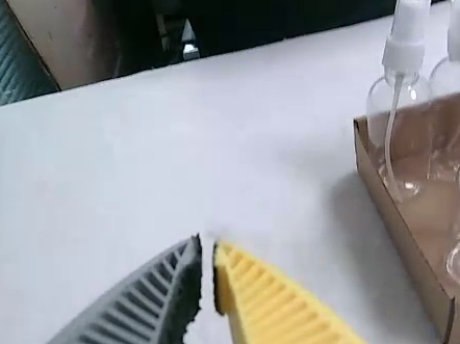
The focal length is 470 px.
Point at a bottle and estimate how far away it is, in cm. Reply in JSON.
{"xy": [400, 89], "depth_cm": 28.5}
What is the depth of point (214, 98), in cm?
49.7
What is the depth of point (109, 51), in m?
1.54
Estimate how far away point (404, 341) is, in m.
0.27
